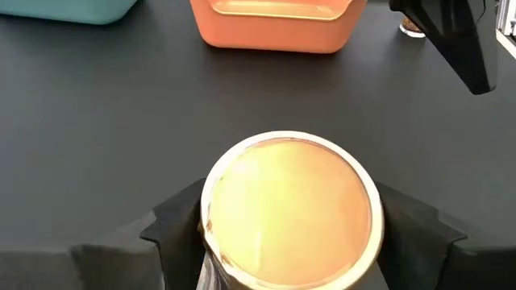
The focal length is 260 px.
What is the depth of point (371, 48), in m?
0.34
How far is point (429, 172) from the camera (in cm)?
22.8
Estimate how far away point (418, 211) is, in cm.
7.3
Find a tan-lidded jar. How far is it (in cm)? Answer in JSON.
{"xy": [269, 176], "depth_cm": 9.9}
